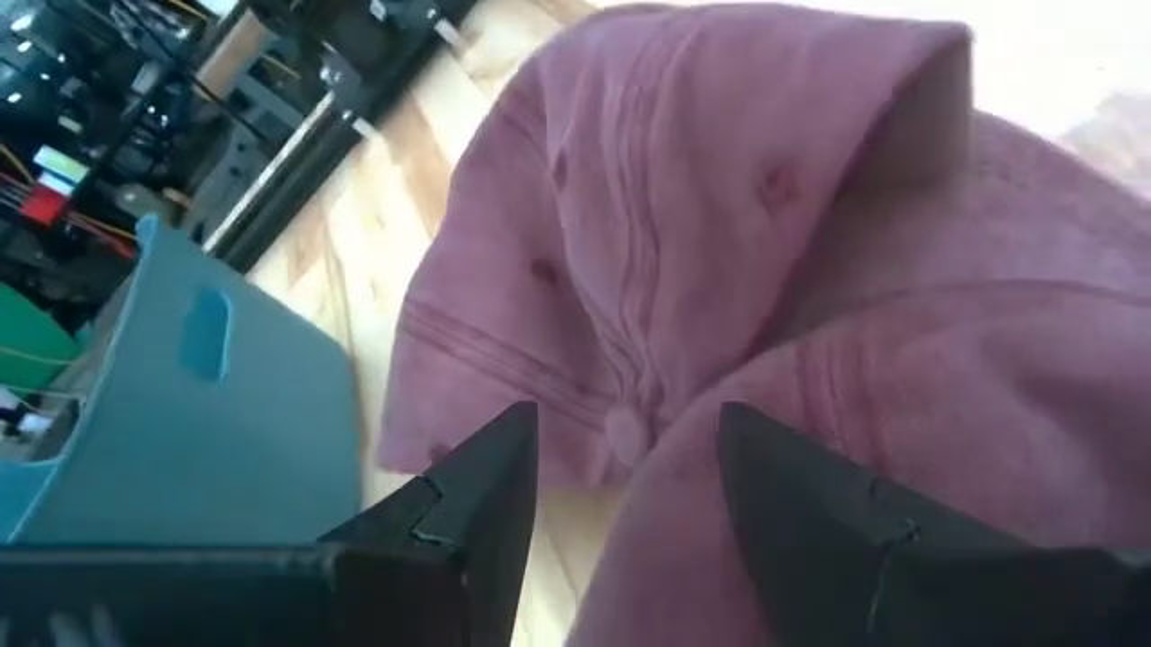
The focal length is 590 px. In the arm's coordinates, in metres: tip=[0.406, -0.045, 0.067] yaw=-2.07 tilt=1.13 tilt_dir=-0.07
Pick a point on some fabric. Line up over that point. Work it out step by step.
Fabric: pixel (752, 230)
Spot straight below the gripper: (653, 441)
Offset right in the image ≈ 0.030 m
Offset up in the image ≈ 0.036 m
Image right, in the arm's axes = (cos(yaw), sin(yaw)) = (cos(-2.07), sin(-2.07)) = (-0.479, -0.878)
Image up, in the arm's axes = (-sin(yaw), cos(yaw)) = (0.878, -0.479)
Move = offset right × image right + offset up × image up = 0.030 × (-0.479, -0.878) + 0.036 × (0.878, -0.479) = (0.017, -0.044) m
New position = tip + move = (0.406, -0.045) + (0.017, -0.044) = (0.423, -0.089) m
Distance to move = √(0.017² + (-0.044)²) = 0.047 m
Lined up to begin with (within 0.02 m)? 0.047 ≥ 0.02, so no
